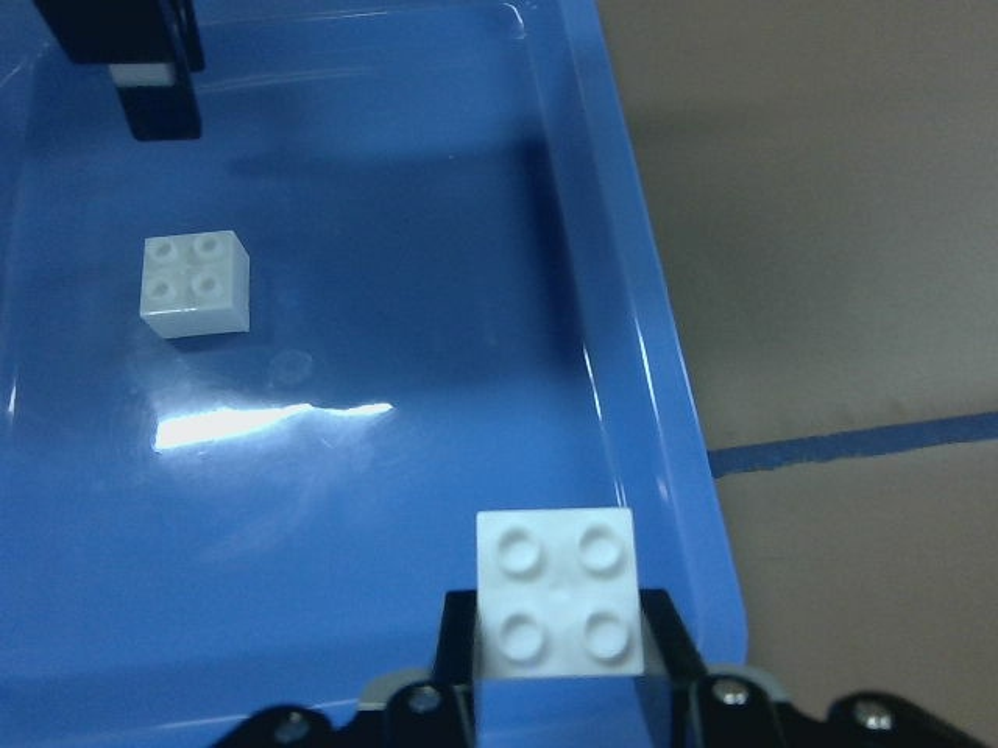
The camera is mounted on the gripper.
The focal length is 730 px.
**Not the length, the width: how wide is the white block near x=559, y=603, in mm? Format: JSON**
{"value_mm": 31}

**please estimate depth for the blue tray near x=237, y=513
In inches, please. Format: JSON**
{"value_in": 9.6}

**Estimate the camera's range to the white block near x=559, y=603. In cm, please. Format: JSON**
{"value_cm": 14.1}

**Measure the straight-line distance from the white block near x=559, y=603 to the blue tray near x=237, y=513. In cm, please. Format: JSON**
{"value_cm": 14.4}

